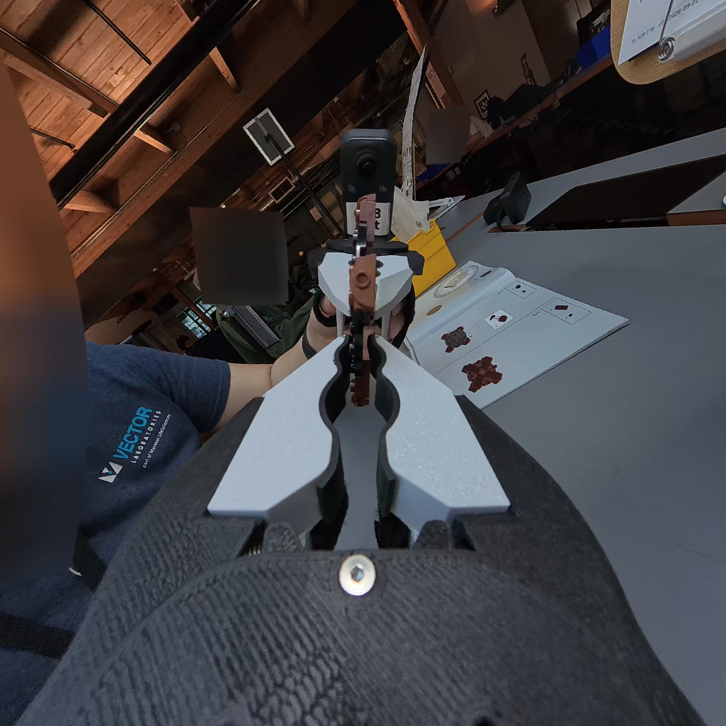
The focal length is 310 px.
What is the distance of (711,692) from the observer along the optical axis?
4.08 inches

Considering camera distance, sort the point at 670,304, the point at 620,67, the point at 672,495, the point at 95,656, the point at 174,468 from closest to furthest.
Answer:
the point at 95,656, the point at 672,495, the point at 670,304, the point at 620,67, the point at 174,468

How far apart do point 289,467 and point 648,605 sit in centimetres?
16.5

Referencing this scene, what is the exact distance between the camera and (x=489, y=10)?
175.50 inches

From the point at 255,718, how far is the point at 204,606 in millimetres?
16

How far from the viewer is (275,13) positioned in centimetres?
386.2

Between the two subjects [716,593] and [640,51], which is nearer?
[716,593]

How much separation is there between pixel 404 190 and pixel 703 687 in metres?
1.370

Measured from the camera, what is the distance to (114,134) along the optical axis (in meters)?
3.082

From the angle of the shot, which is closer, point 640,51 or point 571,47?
point 640,51

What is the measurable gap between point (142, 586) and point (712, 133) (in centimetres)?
64.0

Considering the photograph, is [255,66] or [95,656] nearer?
[95,656]

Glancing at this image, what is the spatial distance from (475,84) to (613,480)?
6.459 m

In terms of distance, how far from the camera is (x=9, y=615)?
221 millimetres

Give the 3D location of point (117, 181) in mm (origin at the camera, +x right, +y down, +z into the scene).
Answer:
(-3537, -2602, 4408)

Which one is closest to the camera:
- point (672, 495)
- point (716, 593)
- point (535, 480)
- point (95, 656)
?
point (95, 656)

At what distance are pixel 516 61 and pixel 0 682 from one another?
6.744m

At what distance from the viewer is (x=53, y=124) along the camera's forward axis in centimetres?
305.4

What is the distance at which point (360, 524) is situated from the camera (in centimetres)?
26.3

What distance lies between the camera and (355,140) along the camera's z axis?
234 millimetres

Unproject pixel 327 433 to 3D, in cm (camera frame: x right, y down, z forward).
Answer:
(-1.0, 1.9, 8.2)

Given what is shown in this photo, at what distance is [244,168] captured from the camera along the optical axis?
14.965ft

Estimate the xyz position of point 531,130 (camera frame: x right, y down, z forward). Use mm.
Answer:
(1205, -1654, 2186)
